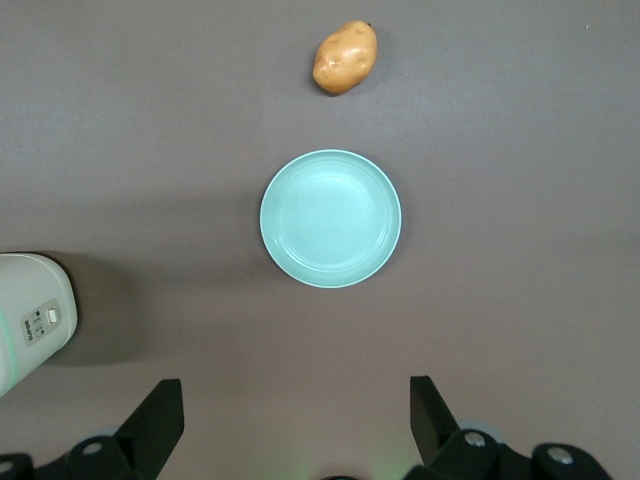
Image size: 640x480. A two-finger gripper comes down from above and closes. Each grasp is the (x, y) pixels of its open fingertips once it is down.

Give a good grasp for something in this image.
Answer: [[326, 30], [364, 89]]

